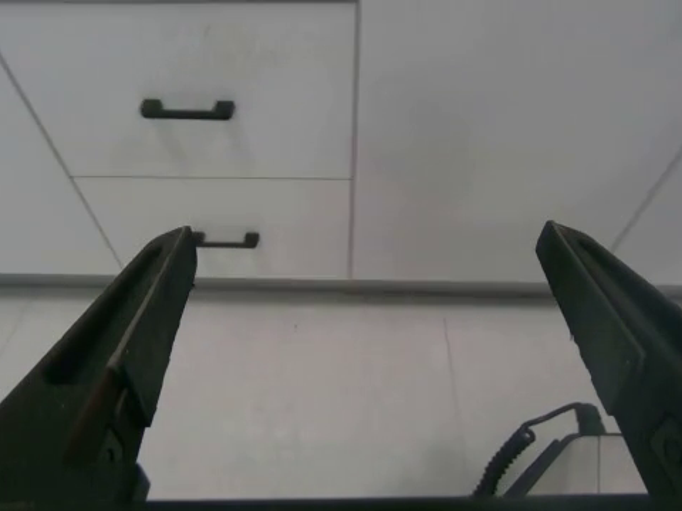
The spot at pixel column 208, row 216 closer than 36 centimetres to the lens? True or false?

False.

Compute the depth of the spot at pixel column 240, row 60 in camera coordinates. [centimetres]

About 46.5 centimetres.

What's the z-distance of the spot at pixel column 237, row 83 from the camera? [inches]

About 19.1 inches.

